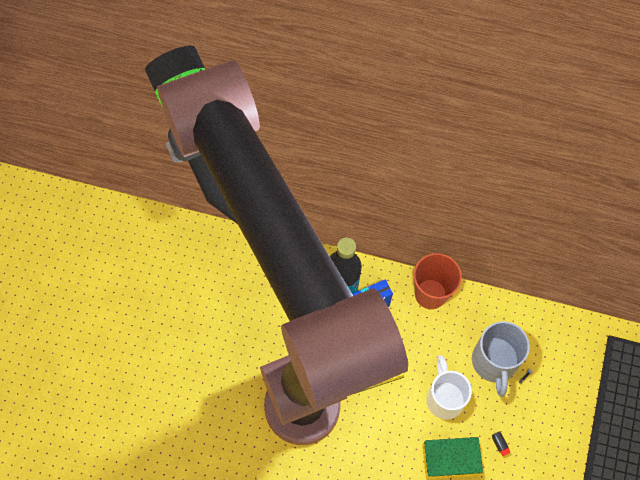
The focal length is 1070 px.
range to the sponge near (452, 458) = 1.79 meters
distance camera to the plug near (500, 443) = 1.82 meters
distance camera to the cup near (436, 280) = 1.94 meters
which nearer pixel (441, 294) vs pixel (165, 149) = Pixel (441, 294)
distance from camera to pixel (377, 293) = 1.15 meters
